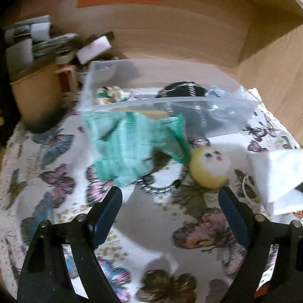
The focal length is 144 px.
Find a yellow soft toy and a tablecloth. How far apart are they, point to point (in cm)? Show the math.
Yellow soft toy: pixel (209, 168), depth ≈ 13.7 cm
Tablecloth: pixel (53, 163), depth ≈ 13.6 cm
Gap in the image plane ≈ 18.5 cm
Depth gap = 13.7 - 13.6 = 0.1 cm
Distance = sqrt(gap in the image plane^2 + depth gap^2) = sqrt(18.5^2 + 0.1^2) = 18.5 cm
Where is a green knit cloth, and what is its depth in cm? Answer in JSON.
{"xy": [133, 144], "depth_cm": 11.0}
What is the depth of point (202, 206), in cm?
14.4
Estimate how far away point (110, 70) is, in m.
0.21
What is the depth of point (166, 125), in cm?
13.0
